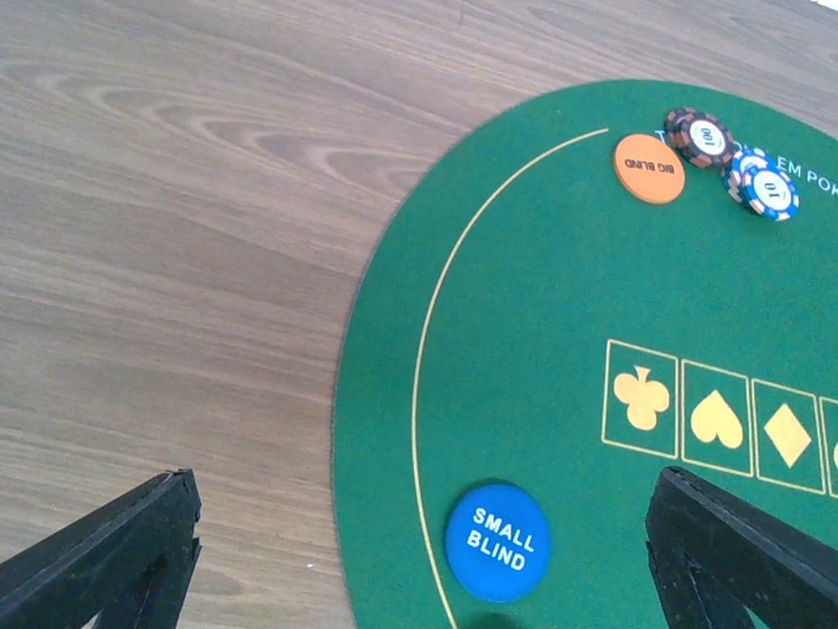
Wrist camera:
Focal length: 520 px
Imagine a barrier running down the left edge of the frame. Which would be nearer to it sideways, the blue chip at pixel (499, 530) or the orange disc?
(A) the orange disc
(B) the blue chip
(B)
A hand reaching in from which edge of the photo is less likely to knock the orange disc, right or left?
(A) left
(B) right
(A)
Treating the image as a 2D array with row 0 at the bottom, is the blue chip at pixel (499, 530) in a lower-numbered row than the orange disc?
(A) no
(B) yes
(B)
